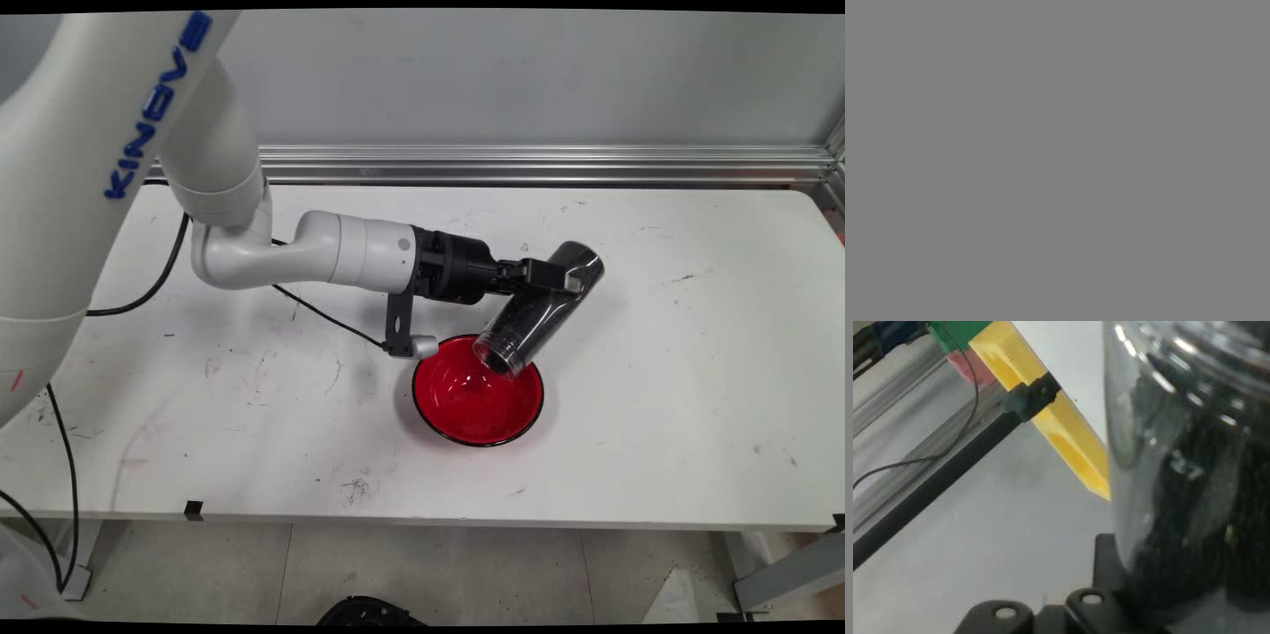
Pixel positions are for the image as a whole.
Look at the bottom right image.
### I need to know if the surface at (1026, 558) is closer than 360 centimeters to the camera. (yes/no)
Yes.

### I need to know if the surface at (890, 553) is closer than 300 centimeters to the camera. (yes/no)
Yes.

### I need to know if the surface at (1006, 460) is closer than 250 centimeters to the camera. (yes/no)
Yes.

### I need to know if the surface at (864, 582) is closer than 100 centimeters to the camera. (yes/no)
No.

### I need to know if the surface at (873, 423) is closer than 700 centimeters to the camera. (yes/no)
Yes.

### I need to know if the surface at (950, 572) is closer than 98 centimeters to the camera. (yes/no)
No.

